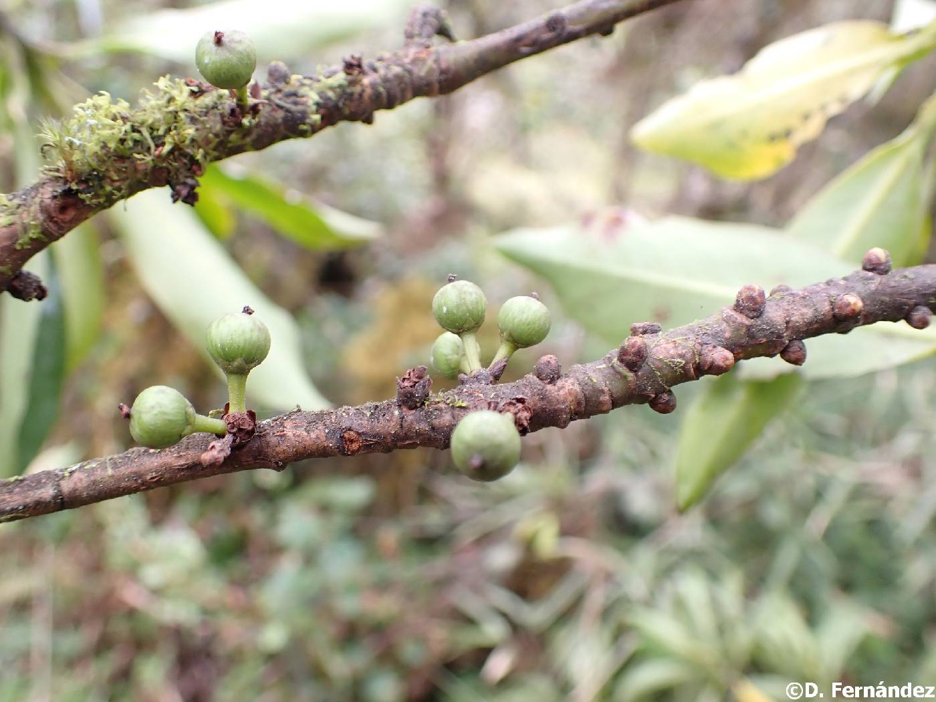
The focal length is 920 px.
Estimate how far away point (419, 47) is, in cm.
12.6
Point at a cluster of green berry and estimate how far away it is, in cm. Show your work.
Location: (461, 355)
Edges: (477, 285), (486, 480)
Size in pixels = √((486 − 477)² + (480 − 285)²) = 195 px
Real size ≈ 2.1 cm
Depth = focal length × real size ÷ size in pixels = 920 × 2.1 ÷ 195 = 9.9 cm
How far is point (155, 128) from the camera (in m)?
0.107
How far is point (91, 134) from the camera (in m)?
0.104
